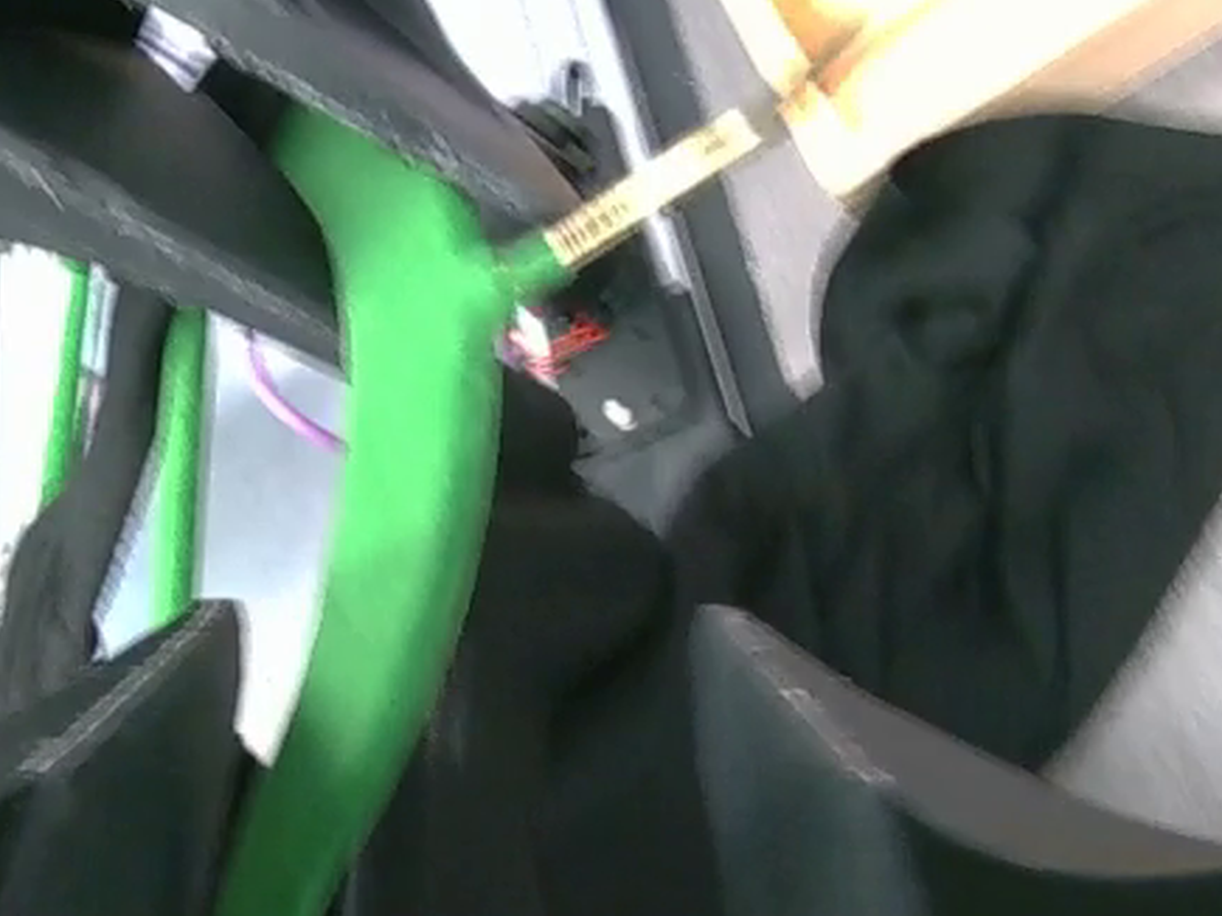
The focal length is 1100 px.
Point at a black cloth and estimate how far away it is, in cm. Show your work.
Location: (1071, 302)
Edge pixels: (830, 283), (1221, 493)
Size in pixels = √((1221 − 830)² + (493 − 283)²) = 444 px
Actual size ≈ 17.0 cm
Depth = focal length × actual size / size in pixels = 1100 × 17.0 / 444 = 42.1 cm
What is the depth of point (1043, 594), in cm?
40.3
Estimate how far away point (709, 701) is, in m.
0.137
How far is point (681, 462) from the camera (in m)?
0.515
